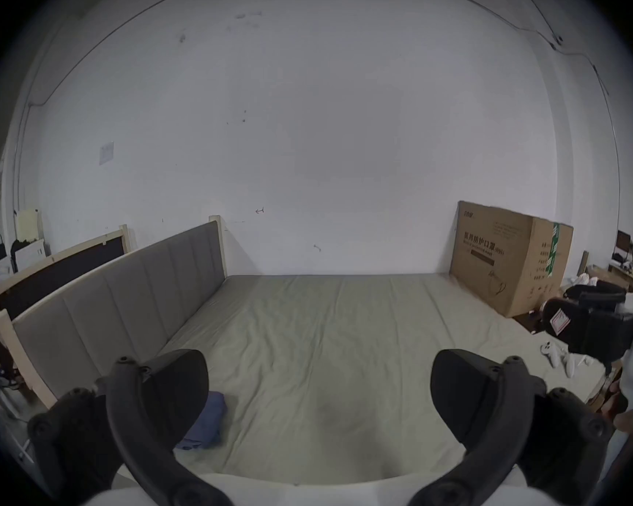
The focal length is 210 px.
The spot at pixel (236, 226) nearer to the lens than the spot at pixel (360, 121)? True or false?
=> false
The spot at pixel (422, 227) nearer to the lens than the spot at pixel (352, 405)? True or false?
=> false
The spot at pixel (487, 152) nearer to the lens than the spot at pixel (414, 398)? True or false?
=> false
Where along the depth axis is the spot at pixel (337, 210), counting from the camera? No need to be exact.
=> 1155 mm
